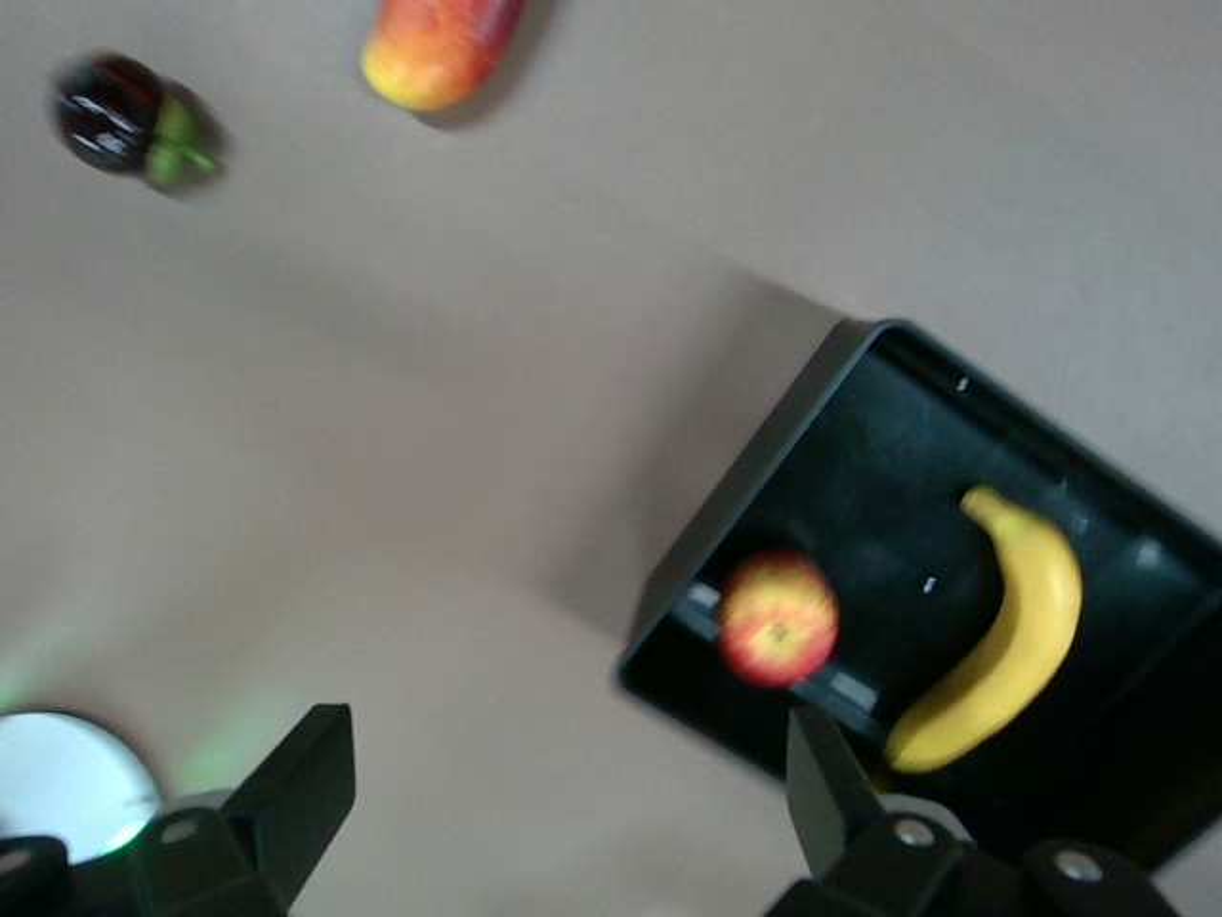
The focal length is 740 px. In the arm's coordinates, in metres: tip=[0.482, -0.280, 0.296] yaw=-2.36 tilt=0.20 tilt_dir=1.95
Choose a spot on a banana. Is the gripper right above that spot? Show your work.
Banana: pixel (1020, 654)
Where the gripper would land: (639, 433)
Offset right in the picture: about 0.230 m
Offset up in the picture: about -0.126 m
Picture right, in the arm's axes = (cos(yaw), sin(yaw)) = (cos(-2.36), sin(-2.36)) = (-0.710, -0.704)
Picture up, in the arm's axes = (-sin(yaw), cos(yaw)) = (0.704, -0.710)
Move = offset right * picture right + offset up * picture up = 0.230 * (-0.710, -0.704) + (-0.126) * (0.704, -0.710) = (-0.252, -0.072) m
New position = tip + move = (0.482, -0.280) + (-0.252, -0.072) = (0.230, -0.352) m
Distance to move = sqrt((-0.252)^2 + (-0.072)^2) = 0.262 m
Lined up (within 0.02 m)? 0.262 >= 0.02, so no
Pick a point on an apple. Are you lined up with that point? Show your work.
Apple: pixel (778, 616)
Where the gripper would land: (639, 433)
Offset right in the picture: about 0.080 m
Offset up in the picture: about -0.088 m
Picture right, in the arm's axes = (cos(yaw), sin(yaw)) = (cos(-2.36), sin(-2.36)) = (-0.710, -0.704)
Picture up, in the arm's axes = (-sin(yaw), cos(yaw)) = (0.704, -0.710)
Move = offset right * picture right + offset up * picture up = 0.080 * (-0.710, -0.704) + (-0.088) * (0.704, -0.710) = (-0.119, 0.006) m
New position = tip + move = (0.482, -0.280) + (-0.119, 0.006) = (0.363, -0.274) m
Distance to move = sqrt((-0.119)^2 + 0.006^2) = 0.119 m
Lined up (within 0.02 m)? 0.119 >= 0.02, so no
